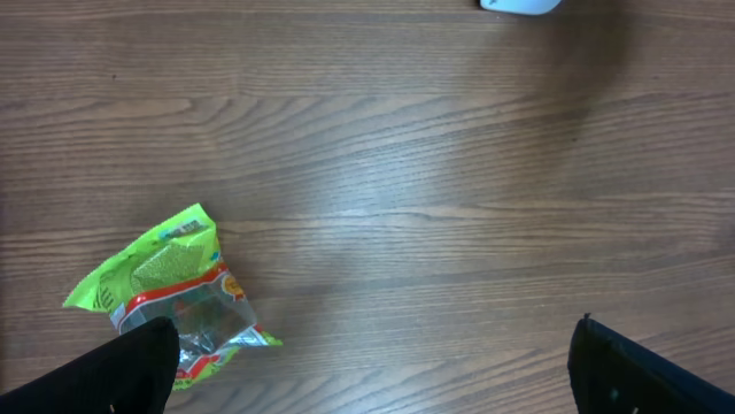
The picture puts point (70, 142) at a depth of 0.348 metres.
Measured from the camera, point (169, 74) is 0.364 metres away.
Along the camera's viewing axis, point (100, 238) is 0.348 metres out.
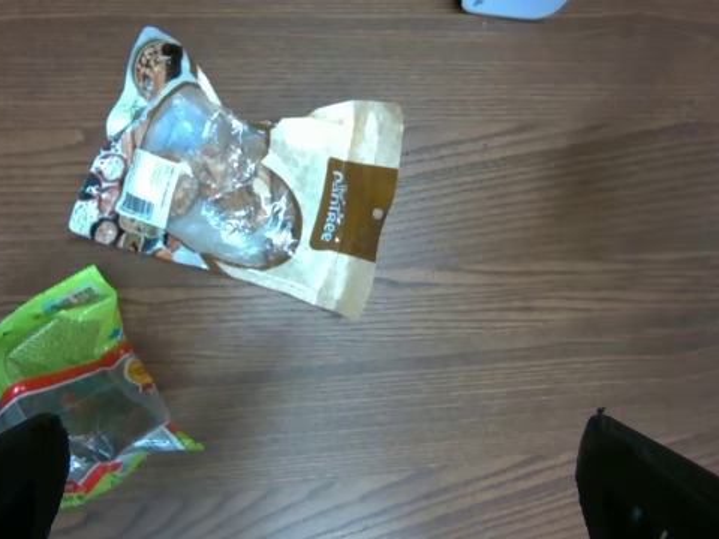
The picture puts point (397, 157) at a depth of 0.390 metres.
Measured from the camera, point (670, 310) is 0.461 metres away.
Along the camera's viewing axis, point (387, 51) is 0.409 metres out.
